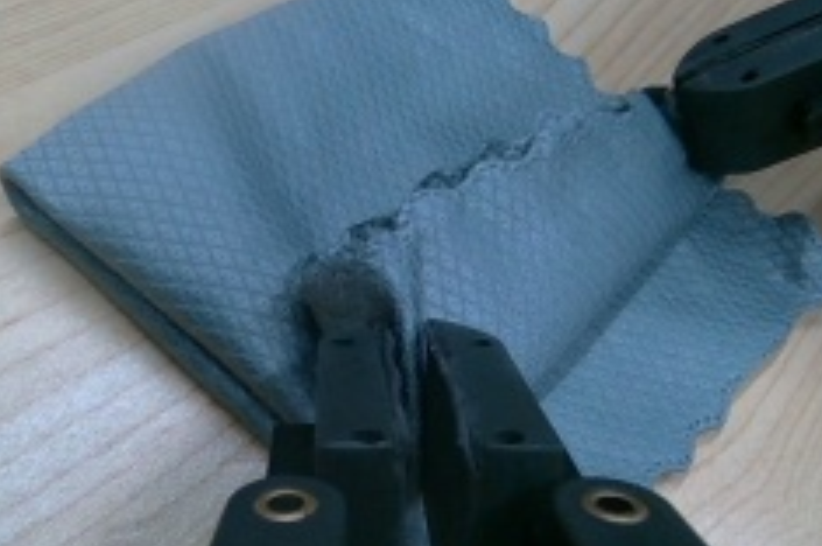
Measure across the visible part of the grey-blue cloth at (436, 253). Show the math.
Actual size ≈ 11.0 cm
Opposite edges: (173, 57), (692, 445)
Apparent size = √((692 − 173)² + (445 − 57)²) = 648 px
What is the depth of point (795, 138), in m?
0.145
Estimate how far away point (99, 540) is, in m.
0.105
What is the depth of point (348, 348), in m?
0.092
